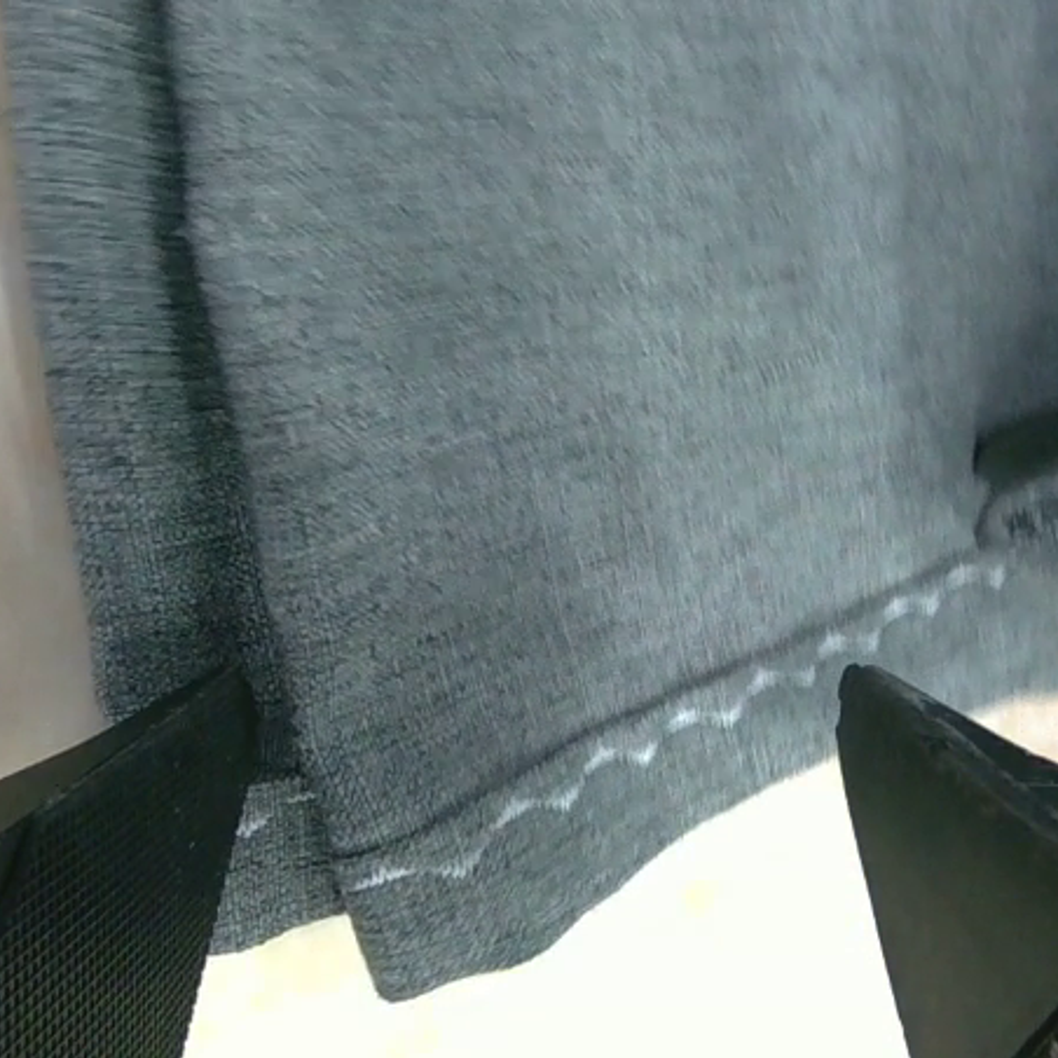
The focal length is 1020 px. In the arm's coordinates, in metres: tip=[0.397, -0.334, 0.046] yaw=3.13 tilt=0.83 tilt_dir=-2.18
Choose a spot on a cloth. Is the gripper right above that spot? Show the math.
Cloth: at (558, 298)
Spot straight below the gripper: (485, 661)
Error right in the image ~ 0.015 m
Error up in the image ~ 0.057 m
Image right, in the arm's axes = (cos(yaw), sin(yaw)) = (cos(3.13), sin(3.13)) = (-1.000, 0.012)
Image up, in the arm's axes = (-sin(yaw), cos(yaw)) = (-0.012, -1.000)
Move = error right * image right + error up * image up = 0.015 * (-1.000, 0.012) + 0.057 * (-0.012, -1.000) = (-0.016, -0.057) m
Goal = tip + move = (0.397, -0.334) + (-0.016, -0.057) = (0.381, -0.391) m
Distance to move = sqrt((-0.016)**2 + (-0.057)**2) = 0.059 m
Lined up (within 0.02 m)? 0.059 >= 0.02, so no
